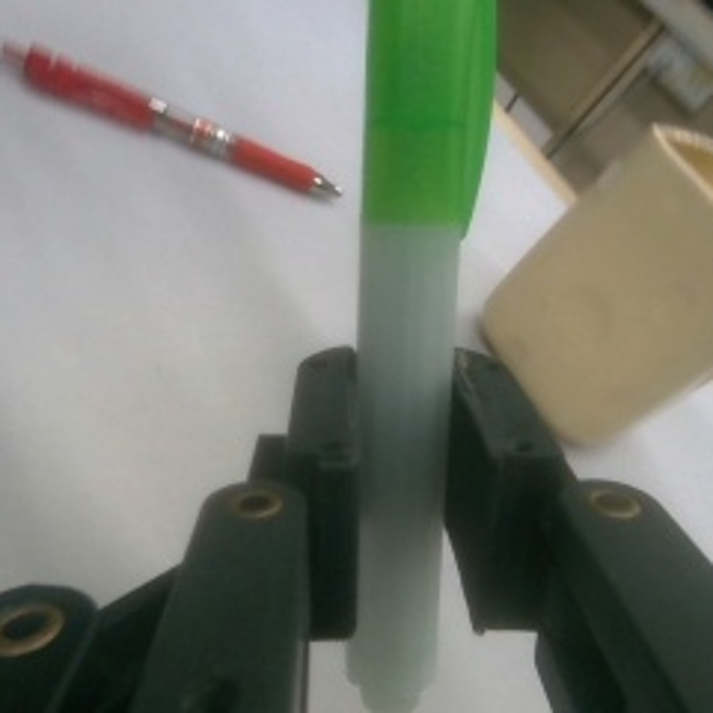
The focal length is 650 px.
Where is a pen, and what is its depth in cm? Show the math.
Location: (54, 75)
Opposite edges: (2, 52), (331, 194)
Span in the image = √((331 − 2)² + (194 − 52)²) = 358 px
Real span ≈ 14.3 cm
Depth = focal length × real span / span in the image = 650 × 14.3 / 358 = 26.0 cm
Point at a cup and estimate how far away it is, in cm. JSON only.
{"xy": [681, 259], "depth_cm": 22.6}
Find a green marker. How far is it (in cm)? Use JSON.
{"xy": [432, 37], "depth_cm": 7.5}
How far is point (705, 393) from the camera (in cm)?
39.5
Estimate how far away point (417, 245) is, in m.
0.082
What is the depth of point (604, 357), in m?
0.251
